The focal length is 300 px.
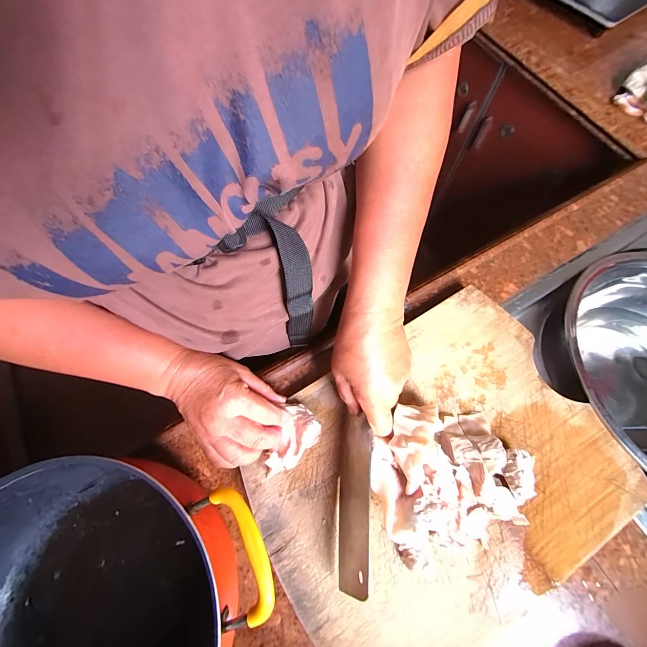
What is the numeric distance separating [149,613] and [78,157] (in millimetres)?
401

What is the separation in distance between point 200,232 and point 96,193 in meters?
0.046

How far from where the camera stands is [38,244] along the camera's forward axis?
0.134m

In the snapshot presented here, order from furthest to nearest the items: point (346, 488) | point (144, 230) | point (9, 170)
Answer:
point (346, 488) → point (144, 230) → point (9, 170)

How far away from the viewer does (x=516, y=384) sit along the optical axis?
0.364 meters

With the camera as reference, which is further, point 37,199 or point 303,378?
point 303,378

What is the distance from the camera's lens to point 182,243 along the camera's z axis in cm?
16.5

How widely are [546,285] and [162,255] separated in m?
0.492

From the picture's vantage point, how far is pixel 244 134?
140mm

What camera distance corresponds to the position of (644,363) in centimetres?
48.7

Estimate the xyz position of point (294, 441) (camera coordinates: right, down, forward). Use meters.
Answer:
(-0.032, 0.128, 0.327)

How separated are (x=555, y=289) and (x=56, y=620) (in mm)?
707

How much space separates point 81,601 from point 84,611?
0.034 ft

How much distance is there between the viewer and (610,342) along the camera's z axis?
0.498m

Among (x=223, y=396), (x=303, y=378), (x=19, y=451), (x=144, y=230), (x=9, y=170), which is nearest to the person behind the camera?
(x=9, y=170)

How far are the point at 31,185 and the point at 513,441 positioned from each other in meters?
0.441

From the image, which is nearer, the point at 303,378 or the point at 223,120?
the point at 223,120

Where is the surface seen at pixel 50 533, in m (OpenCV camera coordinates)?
(-0.299, 0.230, 0.331)

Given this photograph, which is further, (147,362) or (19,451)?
(19,451)

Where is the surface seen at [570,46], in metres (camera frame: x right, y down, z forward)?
(0.494, -0.553, 0.605)

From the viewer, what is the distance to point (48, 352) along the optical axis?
0.824 ft

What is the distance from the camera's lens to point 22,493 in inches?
11.59

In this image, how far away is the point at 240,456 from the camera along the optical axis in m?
0.281
